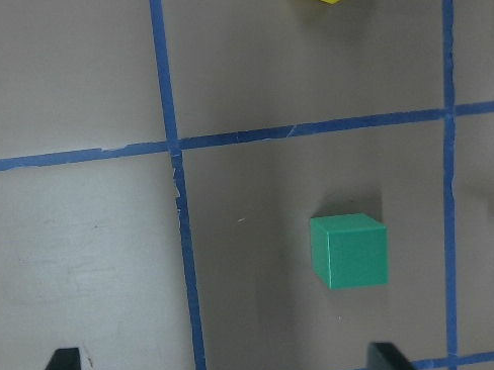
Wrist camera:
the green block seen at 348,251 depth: 14.9 in
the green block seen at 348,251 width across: 2.6 in
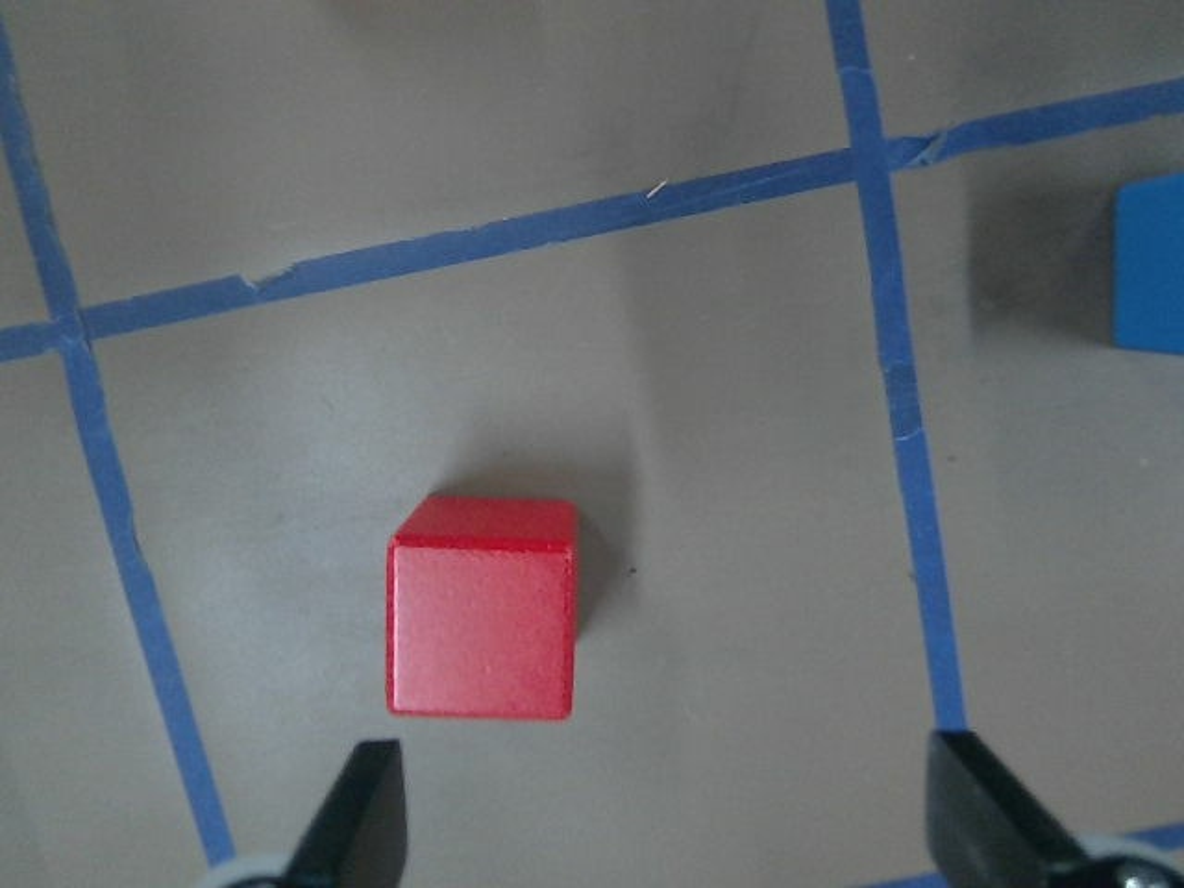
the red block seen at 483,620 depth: 8.9 in
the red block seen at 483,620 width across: 2.0 in
